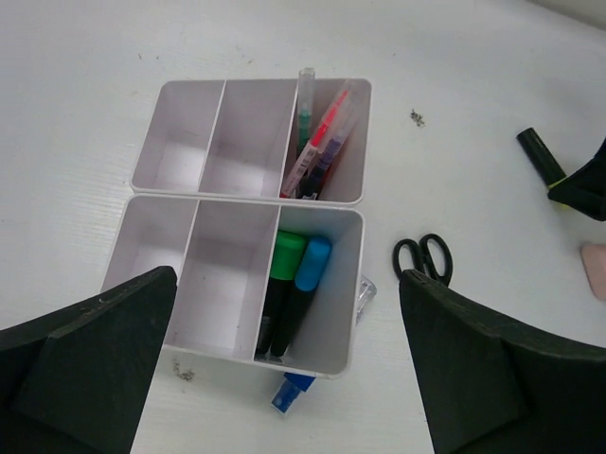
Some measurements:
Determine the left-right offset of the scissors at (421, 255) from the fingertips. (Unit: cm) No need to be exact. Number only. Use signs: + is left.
-13
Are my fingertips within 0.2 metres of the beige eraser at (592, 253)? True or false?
False
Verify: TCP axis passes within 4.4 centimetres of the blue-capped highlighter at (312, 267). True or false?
False
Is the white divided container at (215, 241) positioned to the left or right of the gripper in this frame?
left
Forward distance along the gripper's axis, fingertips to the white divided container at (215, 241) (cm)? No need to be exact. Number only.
10
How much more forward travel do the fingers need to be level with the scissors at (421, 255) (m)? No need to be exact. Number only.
0.13
